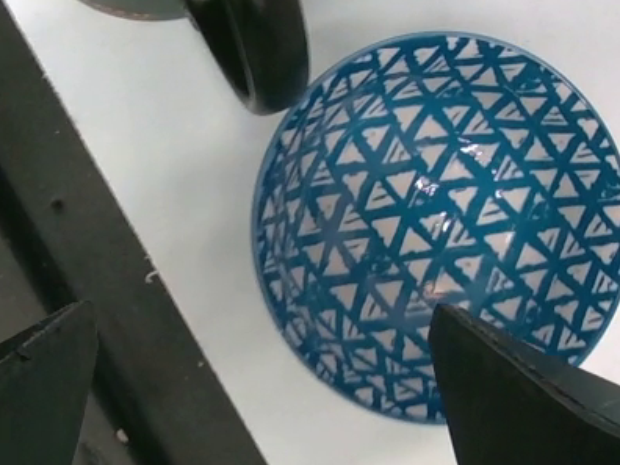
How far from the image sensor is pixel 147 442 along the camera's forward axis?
0.226 meters

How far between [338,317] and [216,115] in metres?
0.088

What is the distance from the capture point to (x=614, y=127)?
0.841 feet

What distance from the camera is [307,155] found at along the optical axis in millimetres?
206

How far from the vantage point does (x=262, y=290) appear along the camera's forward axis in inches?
6.80

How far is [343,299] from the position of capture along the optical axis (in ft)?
0.721

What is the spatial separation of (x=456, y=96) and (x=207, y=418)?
0.486ft

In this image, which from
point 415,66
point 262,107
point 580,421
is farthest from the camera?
point 415,66

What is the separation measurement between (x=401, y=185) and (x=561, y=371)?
0.448 ft

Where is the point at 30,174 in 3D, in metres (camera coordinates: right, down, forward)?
(-0.106, -0.022, 0.224)

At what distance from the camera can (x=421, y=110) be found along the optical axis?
8.56 inches

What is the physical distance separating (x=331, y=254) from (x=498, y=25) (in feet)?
0.378

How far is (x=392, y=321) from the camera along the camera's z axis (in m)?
0.223

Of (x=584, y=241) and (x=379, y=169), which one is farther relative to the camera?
(x=379, y=169)

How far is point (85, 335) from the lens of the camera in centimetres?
13.6

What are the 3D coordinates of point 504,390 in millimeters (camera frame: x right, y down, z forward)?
(33, 26, 105)

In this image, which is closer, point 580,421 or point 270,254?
point 580,421

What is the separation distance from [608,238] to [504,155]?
1.81 inches

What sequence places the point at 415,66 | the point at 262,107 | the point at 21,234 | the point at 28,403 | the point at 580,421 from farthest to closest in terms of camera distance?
1. the point at 21,234
2. the point at 415,66
3. the point at 262,107
4. the point at 28,403
5. the point at 580,421

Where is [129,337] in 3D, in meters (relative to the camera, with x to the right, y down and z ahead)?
(-0.069, 0.039, 0.227)

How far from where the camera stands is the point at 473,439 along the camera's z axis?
0.120 meters

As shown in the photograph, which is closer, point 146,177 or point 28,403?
point 28,403

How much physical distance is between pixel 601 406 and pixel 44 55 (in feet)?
0.698
